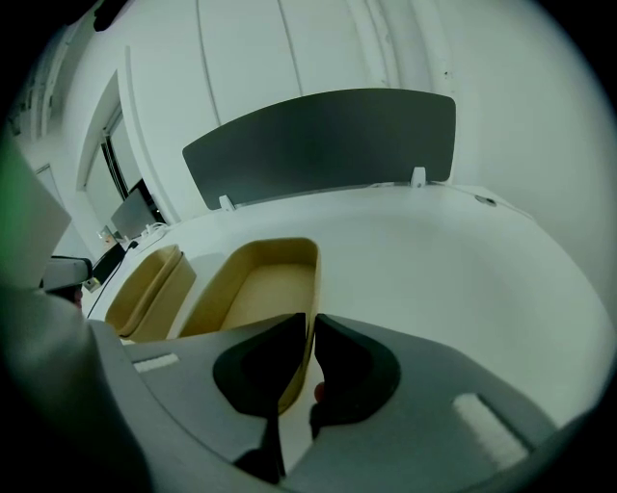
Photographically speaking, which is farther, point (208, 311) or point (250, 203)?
point (250, 203)

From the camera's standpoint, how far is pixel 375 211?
0.28m

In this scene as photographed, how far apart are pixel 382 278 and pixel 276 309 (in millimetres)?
125

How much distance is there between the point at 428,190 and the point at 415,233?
239mm

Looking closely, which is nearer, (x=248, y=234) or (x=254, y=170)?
(x=248, y=234)

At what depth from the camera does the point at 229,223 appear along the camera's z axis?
37.2 centimetres

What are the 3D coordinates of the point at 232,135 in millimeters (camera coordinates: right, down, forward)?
(-205, -294, 308)

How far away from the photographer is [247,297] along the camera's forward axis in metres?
0.16

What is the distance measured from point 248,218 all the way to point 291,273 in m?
0.27

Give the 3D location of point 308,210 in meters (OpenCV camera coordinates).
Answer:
(-0.001, -0.080, 0.335)

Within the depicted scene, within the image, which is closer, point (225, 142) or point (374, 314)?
point (374, 314)

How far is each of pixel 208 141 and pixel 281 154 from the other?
0.23m

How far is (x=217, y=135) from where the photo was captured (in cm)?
30.6

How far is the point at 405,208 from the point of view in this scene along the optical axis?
0.878ft

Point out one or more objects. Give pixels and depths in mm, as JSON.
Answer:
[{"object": "dark upright panel", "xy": [318, 144], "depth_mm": 319}]

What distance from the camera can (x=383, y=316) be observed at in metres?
0.12

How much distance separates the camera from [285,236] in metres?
0.26

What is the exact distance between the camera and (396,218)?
0.25 m
